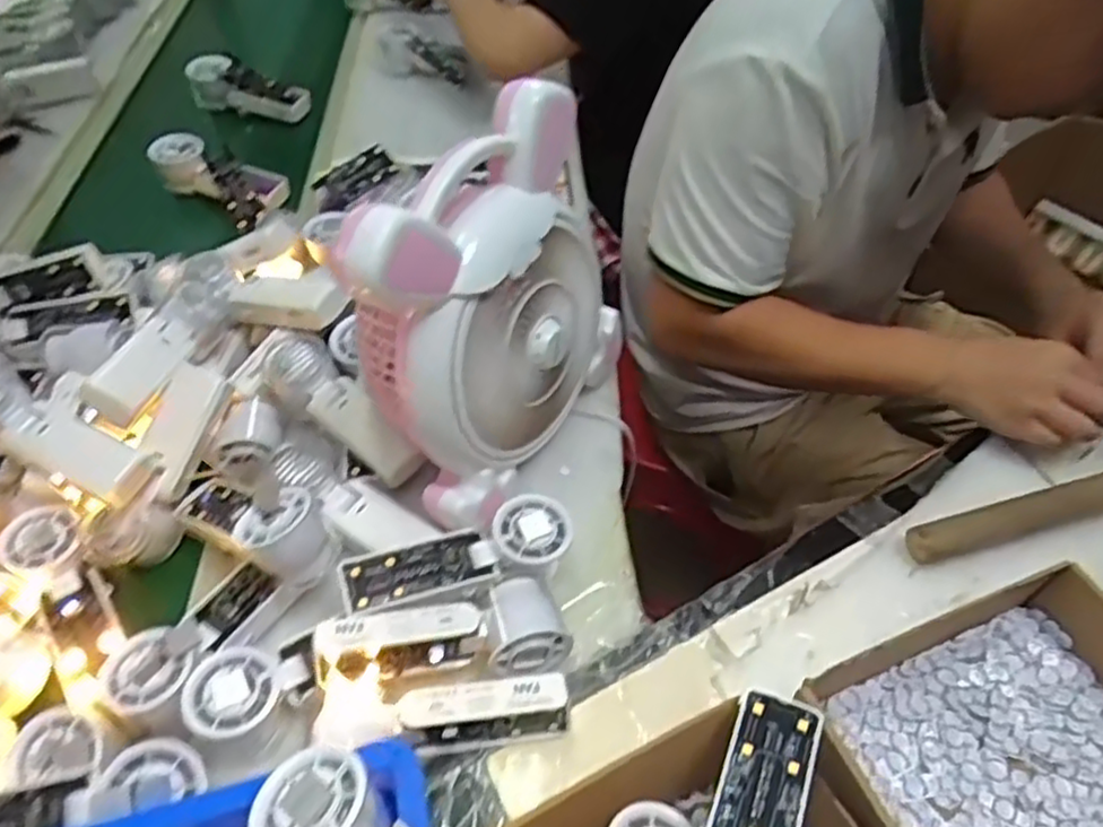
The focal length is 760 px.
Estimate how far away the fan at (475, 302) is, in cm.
55.9
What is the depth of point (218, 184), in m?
0.903
